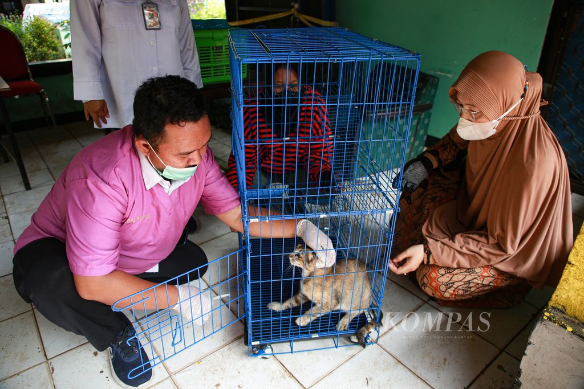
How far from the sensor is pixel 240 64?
1051mm

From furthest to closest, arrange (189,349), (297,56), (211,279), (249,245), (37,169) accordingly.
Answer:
(37,169)
(211,279)
(189,349)
(249,245)
(297,56)

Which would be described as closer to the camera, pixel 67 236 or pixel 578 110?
pixel 67 236

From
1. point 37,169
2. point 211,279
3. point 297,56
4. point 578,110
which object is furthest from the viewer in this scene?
point 37,169

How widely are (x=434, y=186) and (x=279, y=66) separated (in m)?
0.98

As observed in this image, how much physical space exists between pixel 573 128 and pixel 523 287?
1.55 meters

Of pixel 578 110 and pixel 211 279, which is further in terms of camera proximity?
pixel 578 110

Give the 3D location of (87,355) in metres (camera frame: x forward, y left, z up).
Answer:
(1.53, 0.82, -0.65)

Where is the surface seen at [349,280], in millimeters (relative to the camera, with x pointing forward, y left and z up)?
(1531, -231, -344)

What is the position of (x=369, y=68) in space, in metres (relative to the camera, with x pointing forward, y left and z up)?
(1.16, -0.23, 0.38)

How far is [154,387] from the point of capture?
1414 millimetres

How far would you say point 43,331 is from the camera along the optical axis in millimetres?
1636

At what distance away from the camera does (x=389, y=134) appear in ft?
9.66

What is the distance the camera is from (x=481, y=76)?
146 centimetres

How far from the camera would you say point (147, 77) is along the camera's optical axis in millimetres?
2238

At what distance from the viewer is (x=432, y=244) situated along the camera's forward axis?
156cm

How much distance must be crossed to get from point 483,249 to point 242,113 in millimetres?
1108

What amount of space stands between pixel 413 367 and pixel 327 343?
35 cm

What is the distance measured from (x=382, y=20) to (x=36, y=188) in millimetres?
3132

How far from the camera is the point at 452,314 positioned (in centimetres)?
175

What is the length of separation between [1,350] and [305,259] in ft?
4.25

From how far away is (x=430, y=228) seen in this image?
5.75 ft

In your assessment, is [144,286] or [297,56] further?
[144,286]
